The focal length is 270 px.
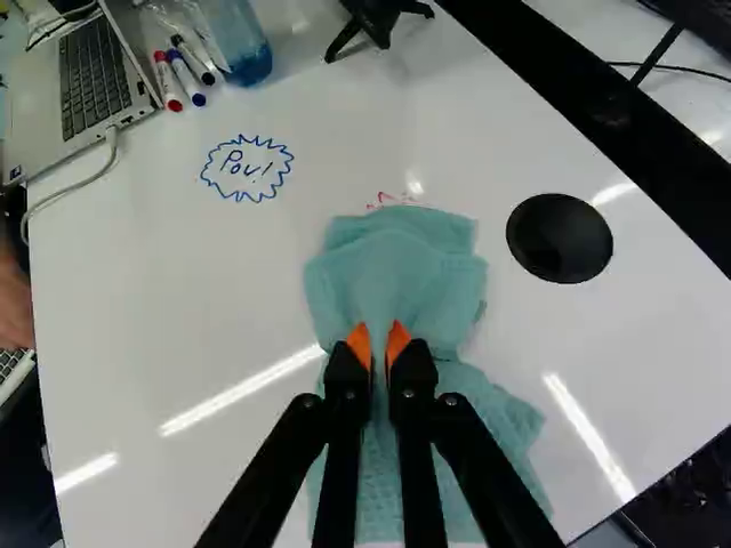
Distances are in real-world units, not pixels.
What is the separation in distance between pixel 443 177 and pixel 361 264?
0.454 ft

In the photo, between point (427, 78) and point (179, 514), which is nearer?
point (179, 514)

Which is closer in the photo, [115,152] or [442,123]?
[442,123]

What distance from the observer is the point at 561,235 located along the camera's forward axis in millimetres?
245

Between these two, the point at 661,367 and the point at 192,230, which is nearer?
the point at 661,367

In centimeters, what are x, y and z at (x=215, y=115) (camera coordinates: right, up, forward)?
(-20.1, 21.2, 33.9)

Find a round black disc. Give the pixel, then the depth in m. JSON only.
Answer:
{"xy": [561, 236], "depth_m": 0.245}

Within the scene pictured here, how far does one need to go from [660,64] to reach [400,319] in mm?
414

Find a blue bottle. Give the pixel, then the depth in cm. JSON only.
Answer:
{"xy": [234, 45], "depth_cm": 30.4}

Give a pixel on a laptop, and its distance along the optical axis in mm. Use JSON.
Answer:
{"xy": [94, 79], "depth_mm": 369}

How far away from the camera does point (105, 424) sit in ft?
0.775

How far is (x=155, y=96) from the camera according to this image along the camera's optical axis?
1.097 ft

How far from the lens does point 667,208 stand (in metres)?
0.248

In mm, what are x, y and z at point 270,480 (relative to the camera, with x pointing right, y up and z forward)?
(-36, -66, 92)

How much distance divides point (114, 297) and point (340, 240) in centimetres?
24.5

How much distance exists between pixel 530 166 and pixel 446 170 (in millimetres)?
83

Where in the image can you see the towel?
(394, 268)

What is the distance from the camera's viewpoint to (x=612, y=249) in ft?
0.778

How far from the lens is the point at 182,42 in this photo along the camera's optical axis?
372mm

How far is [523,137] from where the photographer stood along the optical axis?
0.282 meters

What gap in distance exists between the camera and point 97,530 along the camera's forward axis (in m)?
0.209
